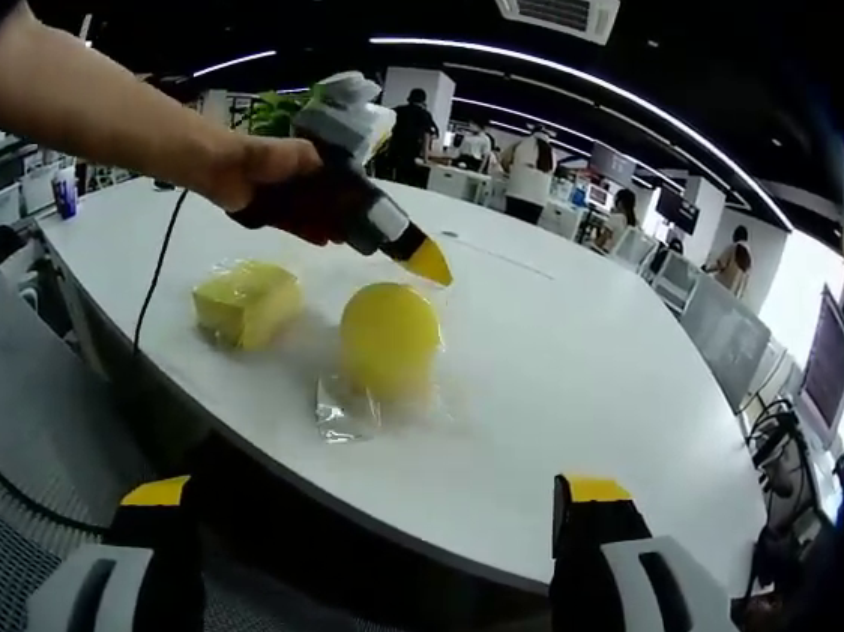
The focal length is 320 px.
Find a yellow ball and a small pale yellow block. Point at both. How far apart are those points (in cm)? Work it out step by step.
Yellow ball: pixel (389, 322), depth: about 22.7 cm
Small pale yellow block: pixel (245, 303), depth: about 24.9 cm
Offset across the image: about 12.1 cm
Depth offset = 24.9 - 22.7 = 2.2 cm
Straight-line distance = sqrt(offset across the image^2 + depth offset^2) = sqrt(12.1^2 + 2.2^2) = 12.3 cm
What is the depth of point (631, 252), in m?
1.973
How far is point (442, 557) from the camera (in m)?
0.151
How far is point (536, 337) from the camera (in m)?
0.357
